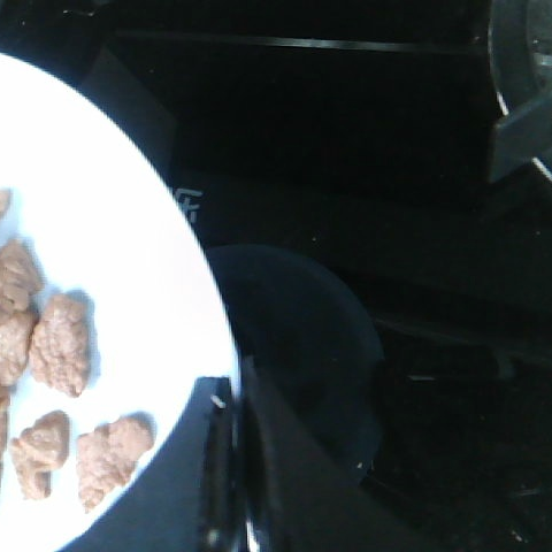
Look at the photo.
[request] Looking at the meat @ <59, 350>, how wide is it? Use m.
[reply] The width of the meat @ <59, 350> is 0.015 meters.
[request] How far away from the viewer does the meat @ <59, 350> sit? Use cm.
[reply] Along the camera's viewing axis, the meat @ <59, 350> is 14.4 centimeters out.
